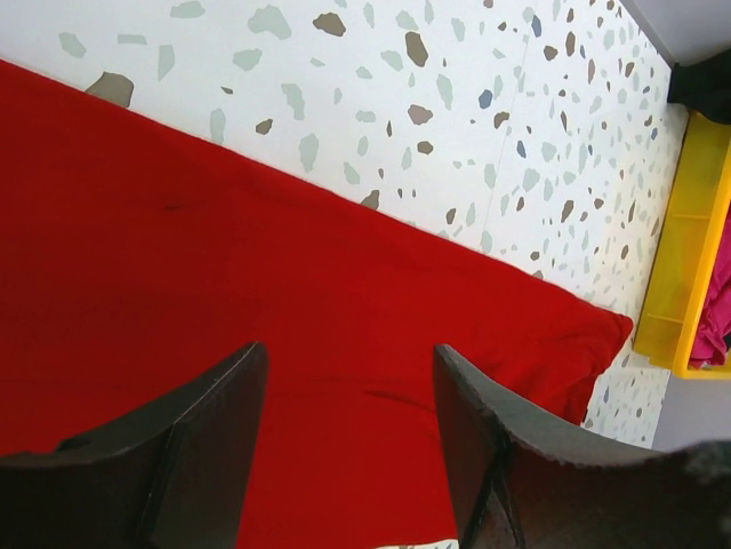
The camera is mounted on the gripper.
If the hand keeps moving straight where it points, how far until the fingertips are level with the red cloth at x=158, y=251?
Roughly 6.1 centimeters.

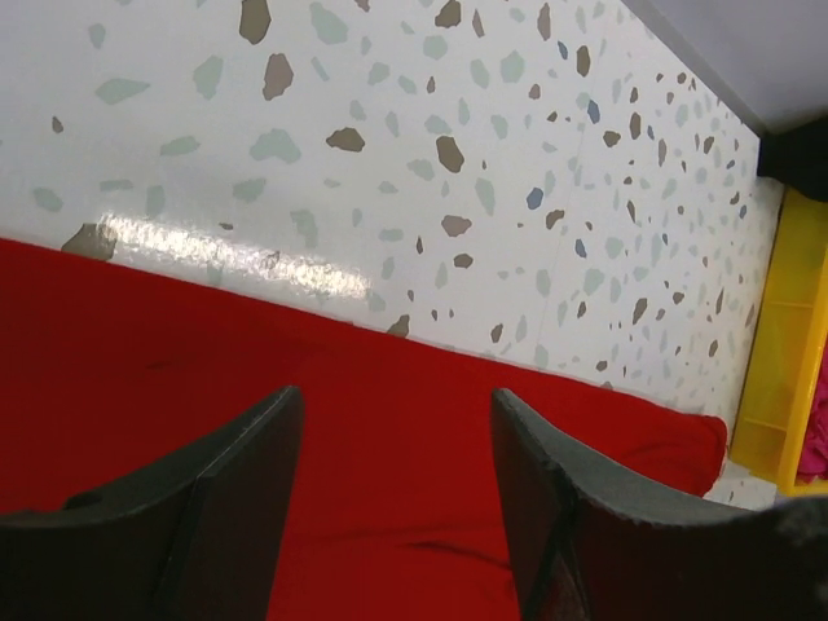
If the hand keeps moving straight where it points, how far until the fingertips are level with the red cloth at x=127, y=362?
Roughly 3.4 centimeters.

